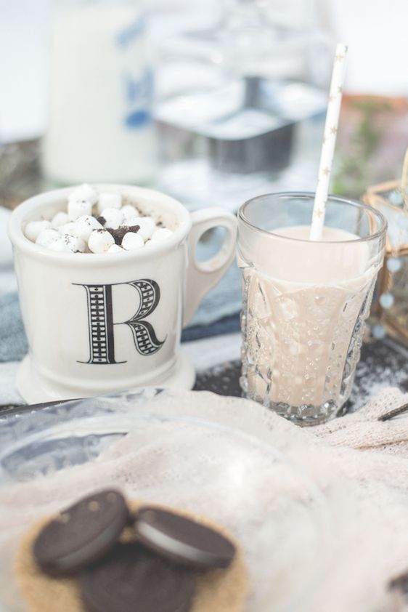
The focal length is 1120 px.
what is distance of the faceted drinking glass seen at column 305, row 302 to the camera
22.6 inches.
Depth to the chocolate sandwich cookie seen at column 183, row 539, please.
18.7 inches.
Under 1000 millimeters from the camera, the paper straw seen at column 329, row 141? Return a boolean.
True
